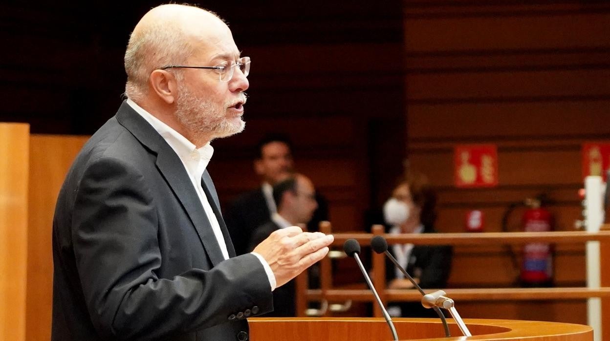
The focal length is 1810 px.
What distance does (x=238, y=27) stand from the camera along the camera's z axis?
56.4 ft

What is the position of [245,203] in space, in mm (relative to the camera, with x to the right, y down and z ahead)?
(-359, 200, 10969)

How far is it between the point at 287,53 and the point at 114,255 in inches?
541

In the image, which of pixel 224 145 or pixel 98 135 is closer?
pixel 98 135

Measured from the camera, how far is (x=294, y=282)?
30.8ft

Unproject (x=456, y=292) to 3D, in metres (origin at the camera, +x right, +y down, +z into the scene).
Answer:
(0.76, 0.61, 9.04)

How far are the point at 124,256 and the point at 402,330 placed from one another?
1218 mm

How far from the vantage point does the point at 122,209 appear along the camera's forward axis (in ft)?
11.7

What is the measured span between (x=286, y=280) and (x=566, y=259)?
11306 millimetres

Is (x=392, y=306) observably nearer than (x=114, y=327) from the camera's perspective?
No

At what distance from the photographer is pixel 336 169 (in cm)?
1720

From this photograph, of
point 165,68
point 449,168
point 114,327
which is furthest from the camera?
point 449,168

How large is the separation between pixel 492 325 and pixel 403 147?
519 inches

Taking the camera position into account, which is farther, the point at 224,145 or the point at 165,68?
the point at 224,145

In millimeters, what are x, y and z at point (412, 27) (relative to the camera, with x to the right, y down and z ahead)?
(889, -1188, 15016)

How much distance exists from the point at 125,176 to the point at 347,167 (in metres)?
13.6

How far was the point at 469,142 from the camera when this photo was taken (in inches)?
591

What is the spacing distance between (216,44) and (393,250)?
6770 mm

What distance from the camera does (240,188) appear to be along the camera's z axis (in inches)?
683

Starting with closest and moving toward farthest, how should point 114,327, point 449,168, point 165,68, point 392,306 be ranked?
point 114,327
point 165,68
point 392,306
point 449,168

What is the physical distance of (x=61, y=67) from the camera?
1611 cm

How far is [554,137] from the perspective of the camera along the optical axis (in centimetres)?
1499

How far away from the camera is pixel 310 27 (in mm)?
17156
